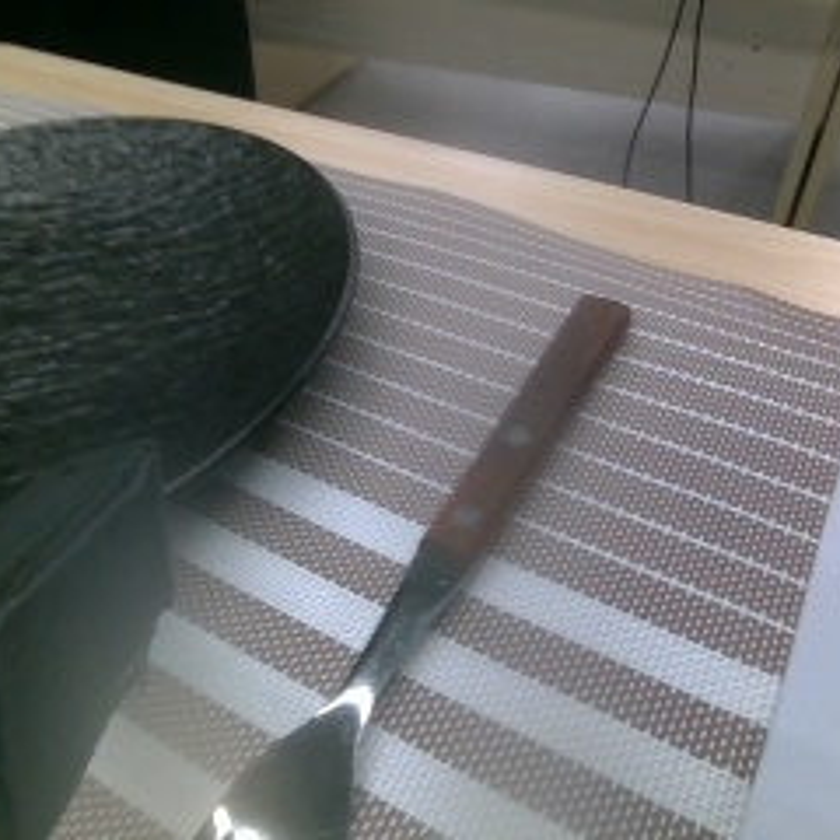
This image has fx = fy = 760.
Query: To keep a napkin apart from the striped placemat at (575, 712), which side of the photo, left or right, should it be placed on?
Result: left
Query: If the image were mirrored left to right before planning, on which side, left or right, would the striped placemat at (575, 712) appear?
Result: left
